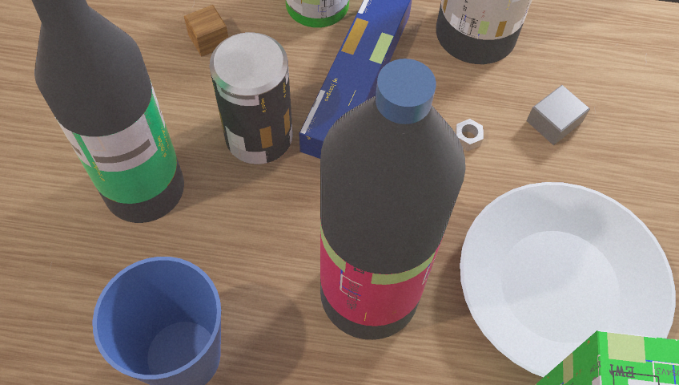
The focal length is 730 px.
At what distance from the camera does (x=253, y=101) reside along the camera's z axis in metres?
0.61

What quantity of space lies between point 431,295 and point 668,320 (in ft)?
0.65

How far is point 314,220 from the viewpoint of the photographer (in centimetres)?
67.8

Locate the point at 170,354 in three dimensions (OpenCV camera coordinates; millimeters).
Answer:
(-142, 136, 613)

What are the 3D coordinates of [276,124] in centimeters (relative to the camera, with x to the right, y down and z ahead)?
(-5.6, -6.1, 65.2)

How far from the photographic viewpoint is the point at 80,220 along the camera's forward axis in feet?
2.21

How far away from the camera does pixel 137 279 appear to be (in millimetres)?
550

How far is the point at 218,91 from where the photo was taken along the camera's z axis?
61.2 centimetres

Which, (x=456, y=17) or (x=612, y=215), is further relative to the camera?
(x=456, y=17)

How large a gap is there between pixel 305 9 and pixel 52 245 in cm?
34.3

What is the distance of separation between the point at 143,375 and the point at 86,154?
181mm

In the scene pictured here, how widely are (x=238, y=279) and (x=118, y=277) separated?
5.45 inches

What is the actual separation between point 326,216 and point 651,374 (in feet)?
0.72

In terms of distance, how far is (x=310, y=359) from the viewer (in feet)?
2.03

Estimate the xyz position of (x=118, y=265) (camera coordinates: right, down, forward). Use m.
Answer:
(-0.198, 0.065, 0.653)

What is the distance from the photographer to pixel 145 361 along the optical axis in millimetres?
604

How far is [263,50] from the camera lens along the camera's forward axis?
61.6 cm

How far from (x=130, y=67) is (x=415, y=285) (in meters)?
0.26

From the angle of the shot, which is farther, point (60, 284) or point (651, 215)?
point (651, 215)

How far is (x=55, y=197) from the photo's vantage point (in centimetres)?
68.3
